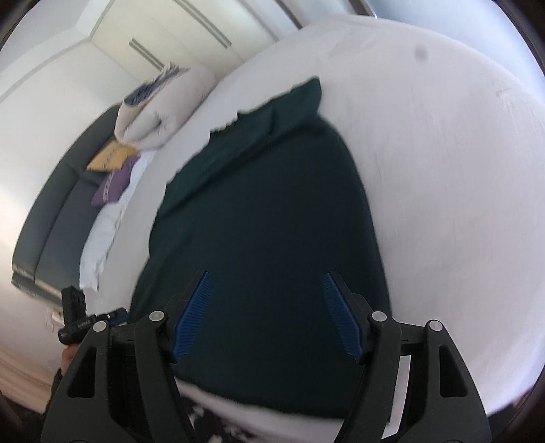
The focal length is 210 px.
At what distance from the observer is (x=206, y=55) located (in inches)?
73.11

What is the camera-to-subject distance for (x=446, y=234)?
128mm

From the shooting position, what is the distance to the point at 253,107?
0.552 m

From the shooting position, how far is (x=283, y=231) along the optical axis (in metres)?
0.240

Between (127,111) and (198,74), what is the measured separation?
0.626 meters

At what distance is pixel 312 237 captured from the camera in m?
0.212

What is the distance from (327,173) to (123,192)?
1502mm

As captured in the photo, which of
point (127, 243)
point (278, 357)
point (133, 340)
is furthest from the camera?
point (127, 243)

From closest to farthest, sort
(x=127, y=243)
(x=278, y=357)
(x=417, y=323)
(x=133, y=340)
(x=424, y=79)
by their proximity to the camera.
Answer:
(x=133, y=340)
(x=417, y=323)
(x=278, y=357)
(x=424, y=79)
(x=127, y=243)

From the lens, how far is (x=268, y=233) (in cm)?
25.4

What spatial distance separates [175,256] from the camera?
37.1 cm

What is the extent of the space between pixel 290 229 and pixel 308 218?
0.97 inches

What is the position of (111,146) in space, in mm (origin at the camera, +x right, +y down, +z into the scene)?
(-1386, -678, 1368)

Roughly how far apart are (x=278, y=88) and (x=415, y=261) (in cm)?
58.3

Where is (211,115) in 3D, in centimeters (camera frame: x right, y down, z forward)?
(-26.8, -49.5, 84.2)

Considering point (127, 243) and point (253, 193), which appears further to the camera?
point (127, 243)

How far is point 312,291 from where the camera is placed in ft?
0.600

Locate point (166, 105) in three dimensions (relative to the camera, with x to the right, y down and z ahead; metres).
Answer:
(-0.692, -0.789, 1.116)

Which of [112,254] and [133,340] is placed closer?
[133,340]

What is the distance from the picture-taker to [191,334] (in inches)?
3.02

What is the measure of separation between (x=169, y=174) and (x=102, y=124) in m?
1.643

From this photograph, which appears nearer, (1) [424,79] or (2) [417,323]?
(2) [417,323]

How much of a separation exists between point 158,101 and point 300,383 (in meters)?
1.556
